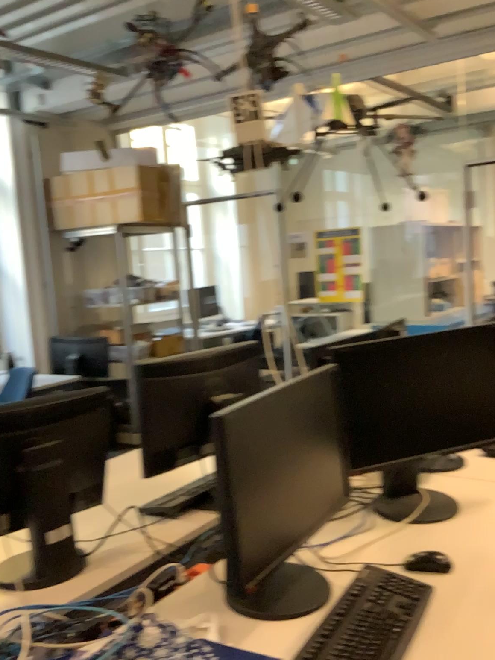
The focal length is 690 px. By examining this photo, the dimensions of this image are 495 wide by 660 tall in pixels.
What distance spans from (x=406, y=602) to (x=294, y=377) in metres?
0.54

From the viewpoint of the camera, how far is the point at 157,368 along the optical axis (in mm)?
2092

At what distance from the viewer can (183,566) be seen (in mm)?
1766

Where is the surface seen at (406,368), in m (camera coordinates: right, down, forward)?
(0.45, 0.11, 1.96)

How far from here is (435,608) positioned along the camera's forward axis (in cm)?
146

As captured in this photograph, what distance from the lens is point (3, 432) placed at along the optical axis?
1744 mm

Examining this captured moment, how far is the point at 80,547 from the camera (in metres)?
1.91

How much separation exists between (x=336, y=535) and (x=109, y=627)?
0.69m

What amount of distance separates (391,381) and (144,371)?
0.72 m

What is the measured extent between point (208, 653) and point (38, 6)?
13.2 ft

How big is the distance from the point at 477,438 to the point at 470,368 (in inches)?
8.6

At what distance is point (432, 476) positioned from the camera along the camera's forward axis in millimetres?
2278

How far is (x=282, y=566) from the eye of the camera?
65.2 inches

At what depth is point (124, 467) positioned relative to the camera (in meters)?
2.15

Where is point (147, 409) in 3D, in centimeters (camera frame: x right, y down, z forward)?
(-30, 24, 208)

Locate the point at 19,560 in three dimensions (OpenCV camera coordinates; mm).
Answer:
(-641, 648, 1930)

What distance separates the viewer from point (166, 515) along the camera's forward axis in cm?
211

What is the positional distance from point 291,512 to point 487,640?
0.46 meters
